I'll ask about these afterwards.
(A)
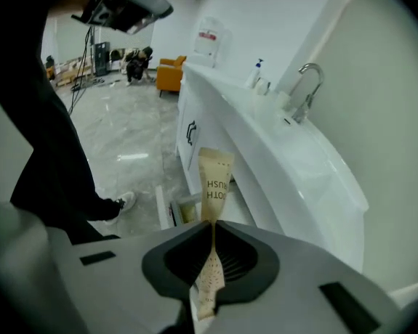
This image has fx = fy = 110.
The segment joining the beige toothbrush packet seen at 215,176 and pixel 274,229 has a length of 6.2 inches.
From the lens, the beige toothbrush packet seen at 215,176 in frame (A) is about 4.6 inches away.
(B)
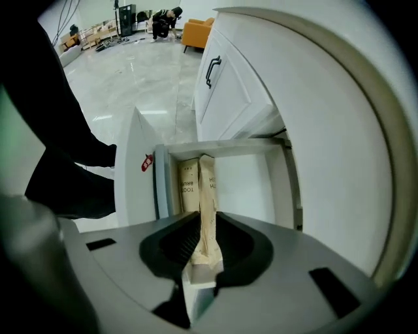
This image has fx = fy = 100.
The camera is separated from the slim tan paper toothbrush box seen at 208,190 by 6.7 inches.
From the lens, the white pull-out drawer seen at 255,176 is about 7.8 inches away.
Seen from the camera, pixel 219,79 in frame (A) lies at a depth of 18.3 inches.
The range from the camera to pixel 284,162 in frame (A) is 5.2 inches.
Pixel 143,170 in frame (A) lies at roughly 34.8 inches from the camera.
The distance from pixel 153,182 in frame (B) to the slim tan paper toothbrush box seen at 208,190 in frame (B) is 3.6 inches.
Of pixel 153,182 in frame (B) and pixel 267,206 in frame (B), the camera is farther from pixel 267,206 in frame (B).
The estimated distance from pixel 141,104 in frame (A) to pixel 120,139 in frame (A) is 31.0 inches.
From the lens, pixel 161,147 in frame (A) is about 42.3 inches away.
